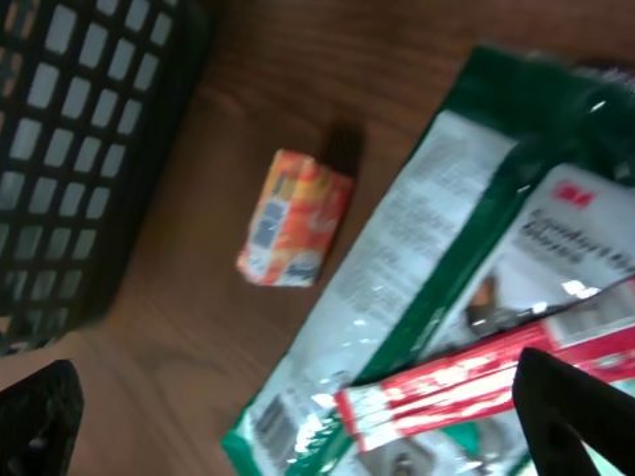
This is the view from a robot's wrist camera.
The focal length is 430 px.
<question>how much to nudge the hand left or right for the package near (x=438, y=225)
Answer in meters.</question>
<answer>0.076 m right</answer>
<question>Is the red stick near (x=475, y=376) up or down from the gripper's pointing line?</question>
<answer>Down</answer>
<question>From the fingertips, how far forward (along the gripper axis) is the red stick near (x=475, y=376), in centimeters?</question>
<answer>7.5 cm</answer>
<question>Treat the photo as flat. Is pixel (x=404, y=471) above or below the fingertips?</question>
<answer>Below</answer>
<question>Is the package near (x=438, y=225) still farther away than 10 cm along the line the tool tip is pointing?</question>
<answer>Yes</answer>
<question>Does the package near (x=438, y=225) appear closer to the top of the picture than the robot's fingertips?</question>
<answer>Yes</answer>
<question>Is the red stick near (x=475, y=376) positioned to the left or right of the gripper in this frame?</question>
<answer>Right</answer>
